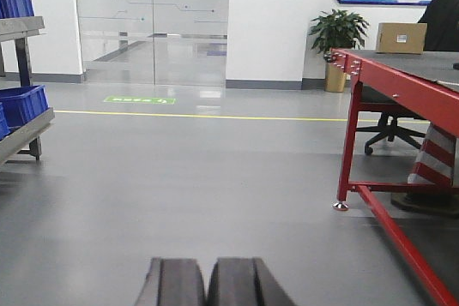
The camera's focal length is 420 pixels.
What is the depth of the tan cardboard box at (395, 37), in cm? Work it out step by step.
Actual size ≈ 25.1 cm
Edge pixels: (378, 37), (424, 38)
Size in pixels = sqrt((424 - 378)^2 + (38 - 37)^2) = 46 px
Depth = focal length * actual size / size in pixels = 420 * 25.1 / 46 = 229.2 cm
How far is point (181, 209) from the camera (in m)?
2.197
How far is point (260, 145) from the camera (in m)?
3.221
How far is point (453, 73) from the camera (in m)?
1.528
